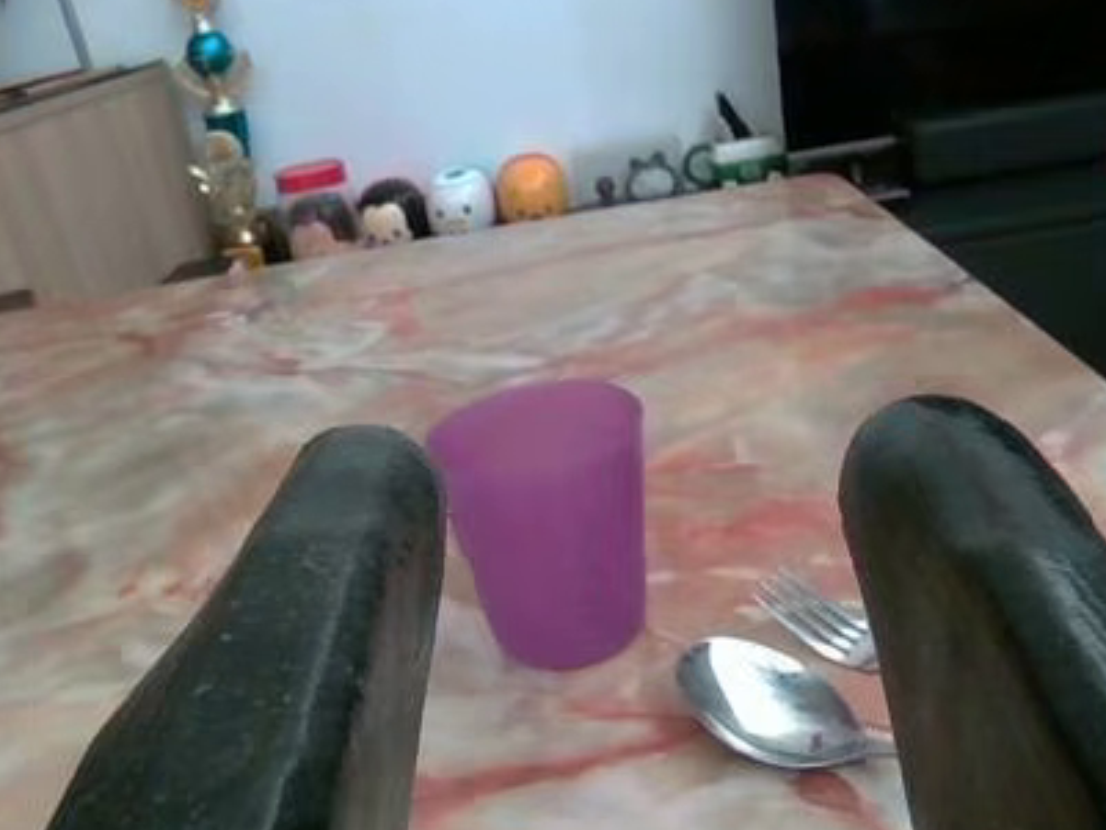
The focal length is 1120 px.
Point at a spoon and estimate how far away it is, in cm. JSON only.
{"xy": [770, 704], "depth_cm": 32.0}
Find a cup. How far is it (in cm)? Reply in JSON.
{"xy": [541, 517], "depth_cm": 34.6}
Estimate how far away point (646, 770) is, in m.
0.331
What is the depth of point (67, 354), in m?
0.868
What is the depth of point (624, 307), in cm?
74.5
